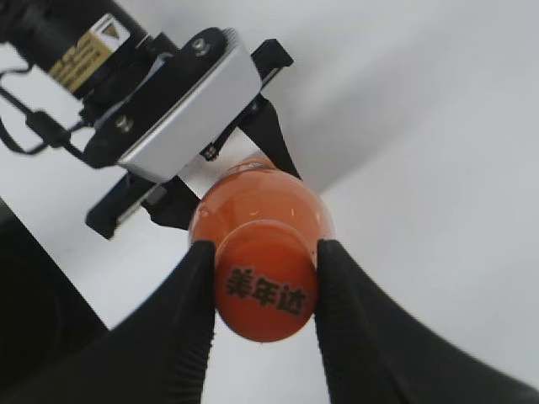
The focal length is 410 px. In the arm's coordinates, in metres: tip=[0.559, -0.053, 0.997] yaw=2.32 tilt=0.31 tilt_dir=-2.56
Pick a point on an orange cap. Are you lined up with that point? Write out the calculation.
Orange cap: pixel (266, 289)
Going straight down, the gripper lands at: (267, 273)
Gap right in the image ≈ -0.001 m
Gap up in the image ≈ -0.001 m
Image right, in the arm's axes = (cos(yaw), sin(yaw)) = (cos(2.32), sin(2.32)) = (-0.681, 0.732)
Image up, in the arm's axes = (-sin(yaw), cos(yaw)) = (-0.732, -0.681)
Move = gap right × image right + gap up × image up = -0.001 × (-0.681, 0.732) + (-0.001) × (-0.732, -0.681) = (0.001, 0.000) m
Target = tip + move = (0.559, -0.053) + (0.001, 0.000) = (0.560, -0.053) m
Distance to move = √(0.001² + 0.000²) = 0.001 m
Lined up (within 0.02 m)? 0.001 < 0.02, so yes
